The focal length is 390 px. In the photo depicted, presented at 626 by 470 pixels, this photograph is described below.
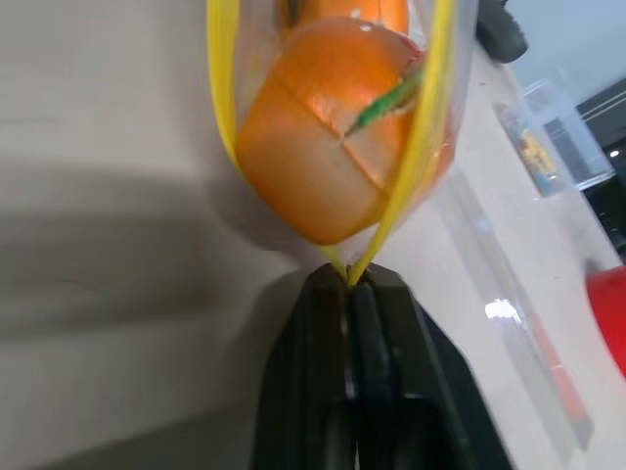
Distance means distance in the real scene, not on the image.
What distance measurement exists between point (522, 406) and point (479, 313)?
1.51 inches

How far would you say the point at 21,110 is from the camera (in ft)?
0.23

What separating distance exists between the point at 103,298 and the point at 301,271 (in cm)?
4.8

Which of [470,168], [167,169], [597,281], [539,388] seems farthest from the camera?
[597,281]

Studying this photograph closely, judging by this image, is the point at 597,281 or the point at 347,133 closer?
the point at 347,133

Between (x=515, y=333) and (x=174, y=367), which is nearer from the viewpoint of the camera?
(x=174, y=367)

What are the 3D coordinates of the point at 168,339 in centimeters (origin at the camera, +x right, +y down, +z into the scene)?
(-2.6, 1.9, 7.2)

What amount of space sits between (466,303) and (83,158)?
0.458 feet

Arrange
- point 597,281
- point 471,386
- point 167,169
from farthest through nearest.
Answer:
point 597,281 → point 167,169 → point 471,386

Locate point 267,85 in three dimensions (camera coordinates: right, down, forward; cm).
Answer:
(-0.8, -2.9, 7.5)

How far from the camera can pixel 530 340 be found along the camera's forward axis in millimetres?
182

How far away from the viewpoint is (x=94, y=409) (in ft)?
0.20

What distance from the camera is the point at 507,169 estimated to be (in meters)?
0.29

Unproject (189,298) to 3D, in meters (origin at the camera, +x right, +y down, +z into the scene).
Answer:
(-0.024, 0.012, 0.078)

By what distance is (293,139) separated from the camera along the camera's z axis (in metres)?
0.07

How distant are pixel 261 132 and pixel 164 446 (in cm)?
5.9

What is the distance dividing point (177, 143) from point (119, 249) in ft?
0.10

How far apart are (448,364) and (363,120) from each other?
0.04 metres

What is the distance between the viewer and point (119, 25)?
0.308ft

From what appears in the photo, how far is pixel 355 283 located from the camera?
81 mm

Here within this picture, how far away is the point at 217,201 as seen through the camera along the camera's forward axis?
93 millimetres

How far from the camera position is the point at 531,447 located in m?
0.14

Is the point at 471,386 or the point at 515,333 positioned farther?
the point at 515,333
